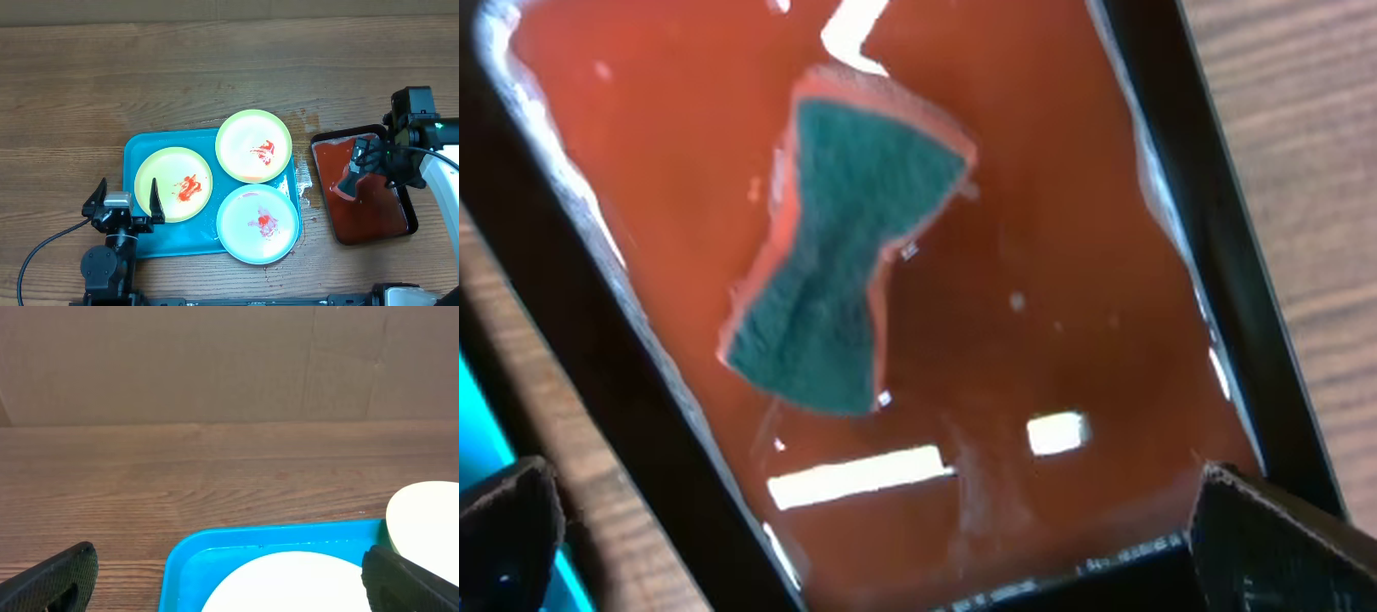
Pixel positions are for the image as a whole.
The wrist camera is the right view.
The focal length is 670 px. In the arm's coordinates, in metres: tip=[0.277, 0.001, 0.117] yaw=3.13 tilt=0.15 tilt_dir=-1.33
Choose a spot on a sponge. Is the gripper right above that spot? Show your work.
Sponge: at (831, 256)
Spot straight below the gripper: (887, 270)
Error right in the picture ~ -0.015 m
Error up in the picture ~ 0.007 m
Picture right, in the arm's axes = (cos(yaw), sin(yaw)) = (cos(3.13), sin(3.13)) = (-1.000, 0.012)
Picture up, in the arm's axes = (-sin(yaw), cos(yaw)) = (-0.012, -1.000)
Move = error right * picture right + error up * picture up = -0.015 * (-1.000, 0.012) + 0.007 * (-0.012, -1.000) = (0.015, -0.007) m
New position = tip + move = (0.277, 0.001) + (0.015, -0.007) = (0.292, -0.006) m
Distance to move = sqrt(0.015**2 + (-0.007)**2) = 0.017 m
Lined up (within 0.02 m)? 0.017 < 0.02, so yes
